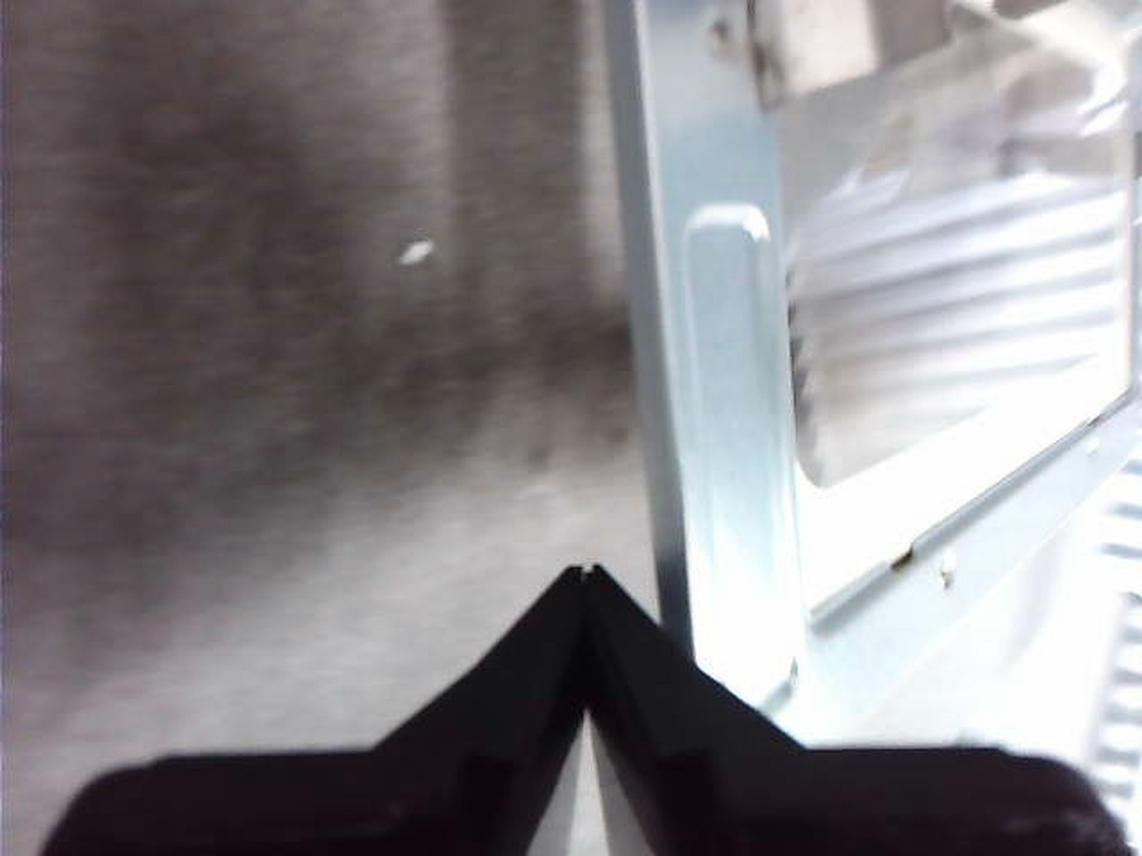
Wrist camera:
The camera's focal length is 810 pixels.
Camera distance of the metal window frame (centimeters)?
The camera is 12.0 cm from the metal window frame.
